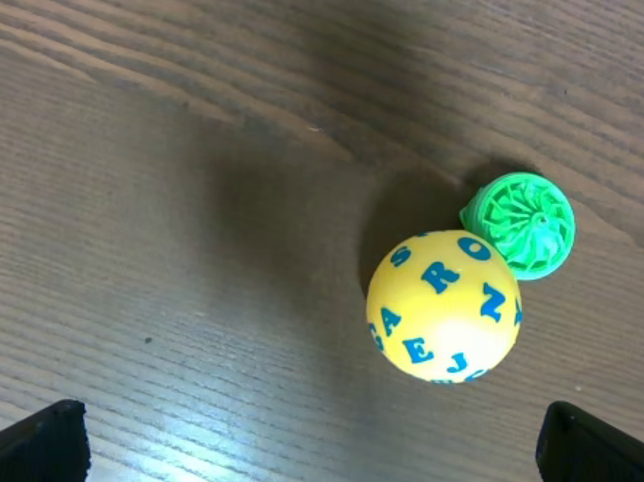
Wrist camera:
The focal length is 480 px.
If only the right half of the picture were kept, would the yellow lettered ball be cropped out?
No.
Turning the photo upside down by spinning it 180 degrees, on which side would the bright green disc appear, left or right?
Left.
